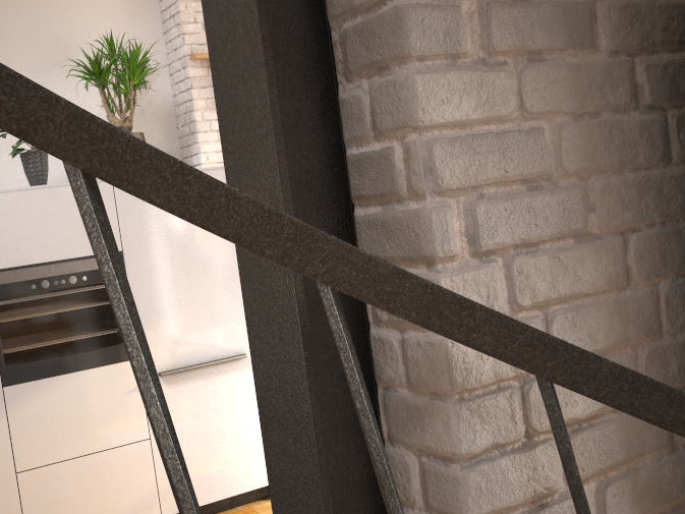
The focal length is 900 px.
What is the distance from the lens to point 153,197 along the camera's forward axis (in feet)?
2.41

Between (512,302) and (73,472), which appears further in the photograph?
(73,472)

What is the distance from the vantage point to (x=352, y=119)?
105 cm

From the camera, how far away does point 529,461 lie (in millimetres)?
1034

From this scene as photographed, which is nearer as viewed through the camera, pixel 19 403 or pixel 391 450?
pixel 391 450

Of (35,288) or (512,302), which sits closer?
(512,302)

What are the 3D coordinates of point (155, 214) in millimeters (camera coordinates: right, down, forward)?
(-1039, -238, 4945)

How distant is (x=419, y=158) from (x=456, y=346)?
205 millimetres

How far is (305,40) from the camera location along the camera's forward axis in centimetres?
107

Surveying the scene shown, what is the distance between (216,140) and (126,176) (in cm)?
507

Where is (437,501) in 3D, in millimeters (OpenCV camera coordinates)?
(106, 274, 1021)

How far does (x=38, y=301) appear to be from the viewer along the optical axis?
458cm

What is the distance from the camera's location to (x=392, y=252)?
1.02m

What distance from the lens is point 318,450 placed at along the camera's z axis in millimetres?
1002

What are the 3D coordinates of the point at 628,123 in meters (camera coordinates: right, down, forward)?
(0.35, -0.16, 1.13)

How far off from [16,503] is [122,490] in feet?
1.87

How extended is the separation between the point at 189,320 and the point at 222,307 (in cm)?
22

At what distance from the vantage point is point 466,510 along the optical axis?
98 centimetres

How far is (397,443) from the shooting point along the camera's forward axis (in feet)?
3.51

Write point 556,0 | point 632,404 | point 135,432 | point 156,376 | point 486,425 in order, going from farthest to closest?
point 135,432, point 556,0, point 486,425, point 632,404, point 156,376

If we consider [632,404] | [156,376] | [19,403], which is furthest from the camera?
[19,403]

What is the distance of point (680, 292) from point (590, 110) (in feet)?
0.89

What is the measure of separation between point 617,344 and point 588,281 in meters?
0.09
